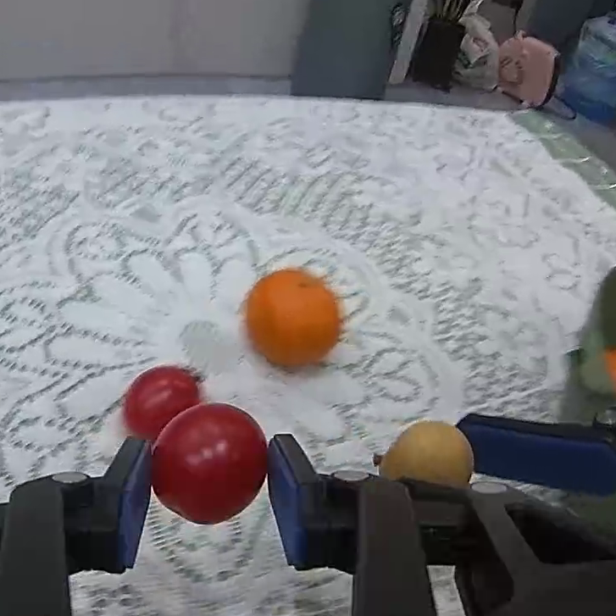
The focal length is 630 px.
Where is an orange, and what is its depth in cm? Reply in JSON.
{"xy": [292, 316], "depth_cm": 28.3}
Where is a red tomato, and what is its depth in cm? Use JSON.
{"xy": [210, 461], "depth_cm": 14.4}
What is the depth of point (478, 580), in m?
0.080
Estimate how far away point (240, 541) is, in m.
0.229
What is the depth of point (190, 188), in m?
0.409
